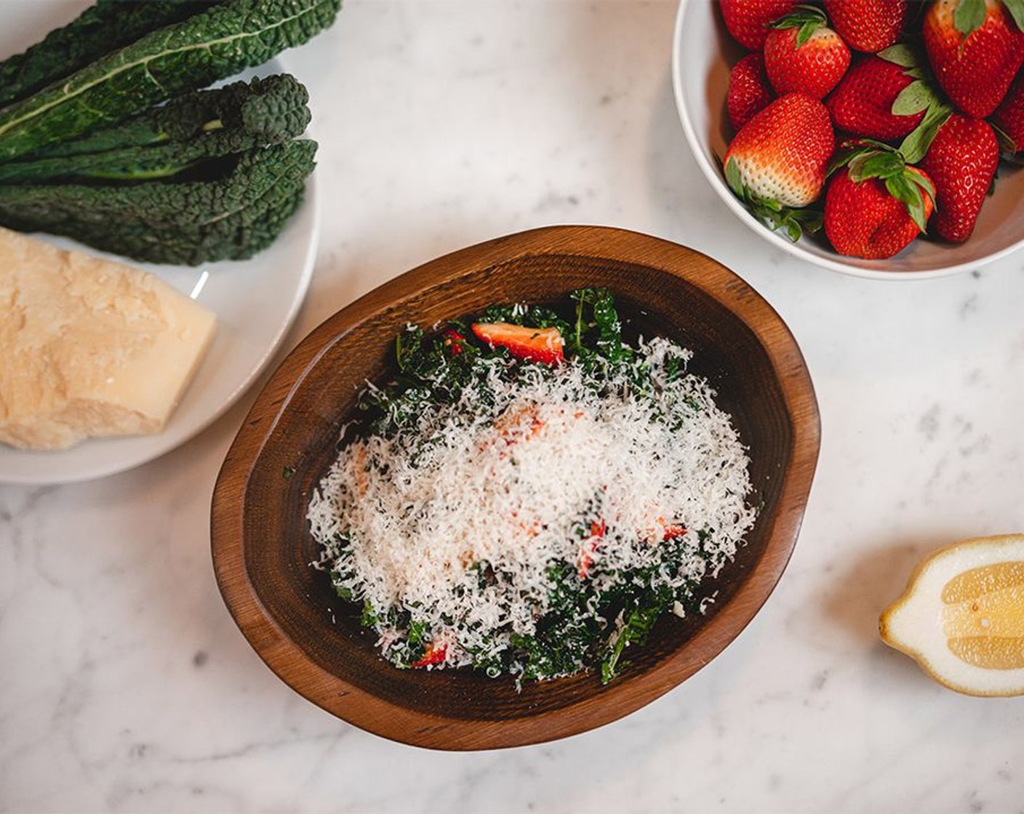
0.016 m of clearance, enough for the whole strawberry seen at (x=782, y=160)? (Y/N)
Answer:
N
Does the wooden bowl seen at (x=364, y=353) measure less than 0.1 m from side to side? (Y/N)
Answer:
N
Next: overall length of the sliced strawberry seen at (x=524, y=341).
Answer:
~0.036 m
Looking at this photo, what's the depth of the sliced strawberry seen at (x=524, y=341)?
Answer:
~0.528 m
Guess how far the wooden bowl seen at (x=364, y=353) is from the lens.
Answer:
~0.525 m
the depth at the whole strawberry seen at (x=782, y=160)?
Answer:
~0.518 m
